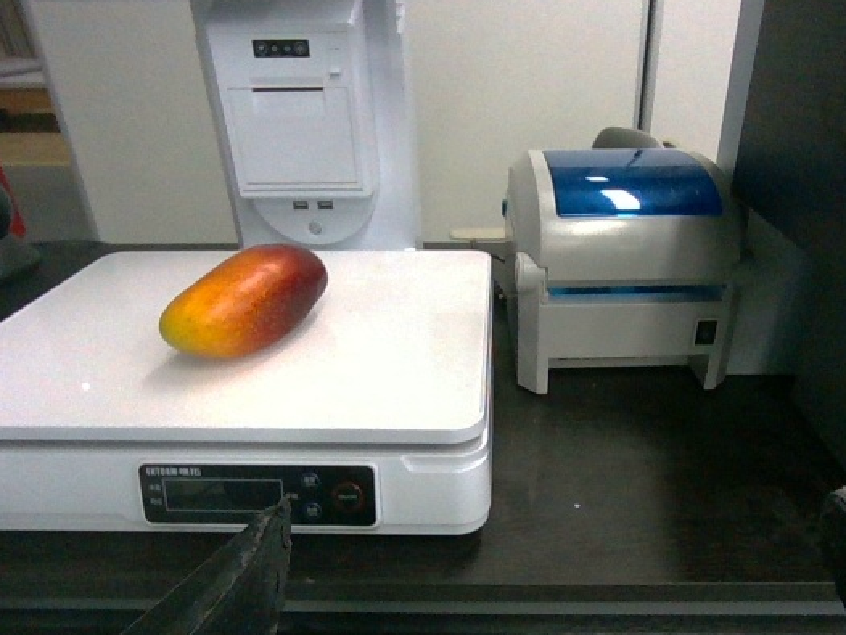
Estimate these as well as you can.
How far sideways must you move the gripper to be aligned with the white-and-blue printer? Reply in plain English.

In the left-right direction, the white-and-blue printer is displaced from the claw by 9.3 centimeters to the right.

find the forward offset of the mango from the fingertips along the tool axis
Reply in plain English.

Measured along the approach axis, the fingertips are short of the mango by 28.5 centimeters.

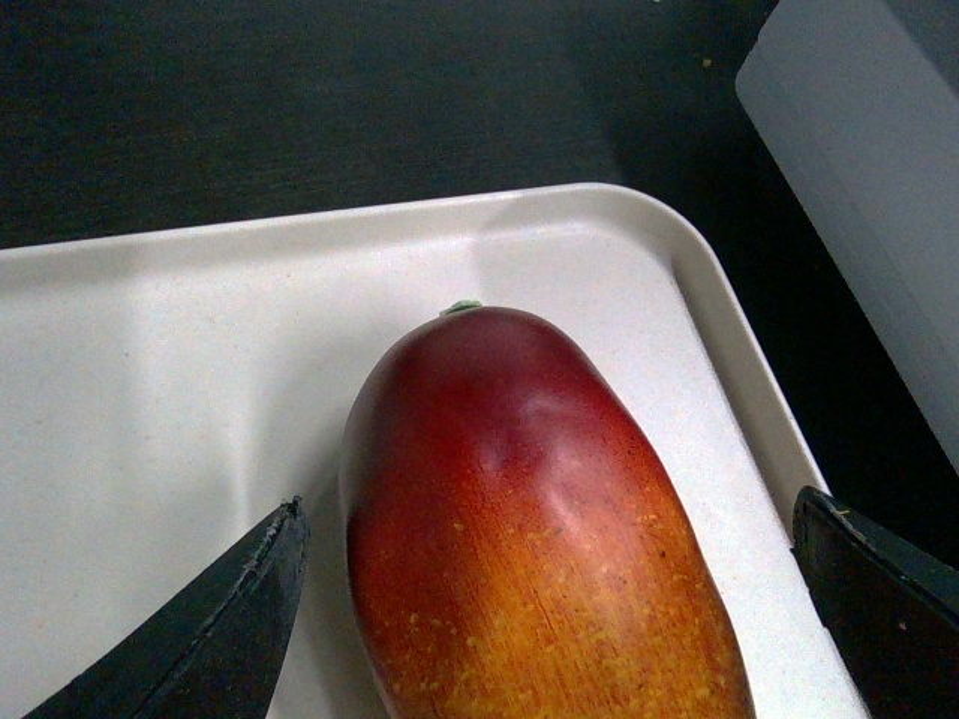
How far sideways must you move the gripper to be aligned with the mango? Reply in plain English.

In the left-right direction, the mango is displaced from the claw by 0.4 centimeters to the left.

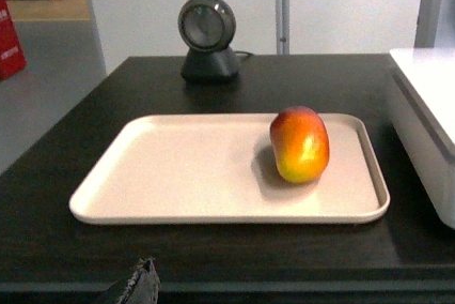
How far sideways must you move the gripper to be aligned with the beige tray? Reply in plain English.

In the left-right direction, the beige tray is displaced from the claw by 11.8 centimeters to the left.

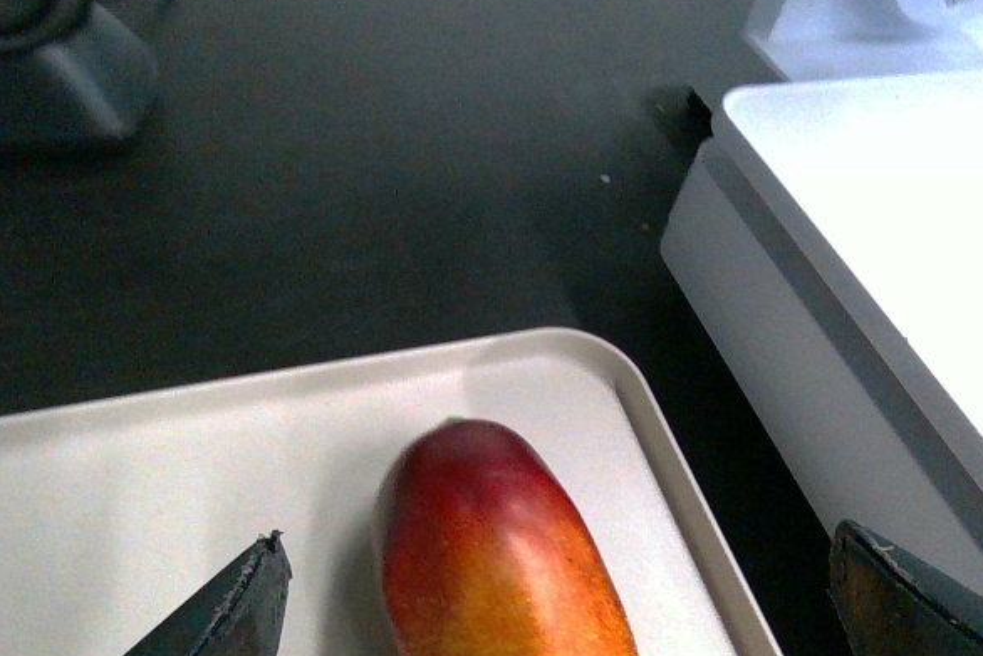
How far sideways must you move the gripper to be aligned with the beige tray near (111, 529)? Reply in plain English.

In the left-right direction, the beige tray near (111, 529) is displaced from the claw by 13.5 centimeters to the left.

